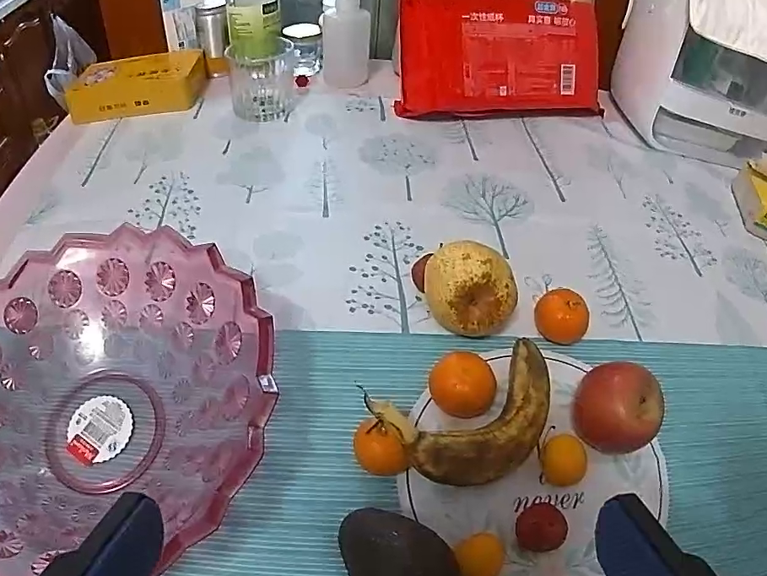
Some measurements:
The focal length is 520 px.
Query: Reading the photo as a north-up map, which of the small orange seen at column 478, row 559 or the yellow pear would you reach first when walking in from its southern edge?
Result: The small orange.
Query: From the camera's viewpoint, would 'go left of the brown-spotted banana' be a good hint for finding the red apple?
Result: No.
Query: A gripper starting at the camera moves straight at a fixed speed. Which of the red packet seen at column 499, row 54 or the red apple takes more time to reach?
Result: The red packet.
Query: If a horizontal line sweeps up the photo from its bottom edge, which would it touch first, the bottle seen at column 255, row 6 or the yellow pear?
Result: The yellow pear.
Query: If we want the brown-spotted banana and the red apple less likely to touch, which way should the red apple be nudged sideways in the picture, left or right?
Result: Right.
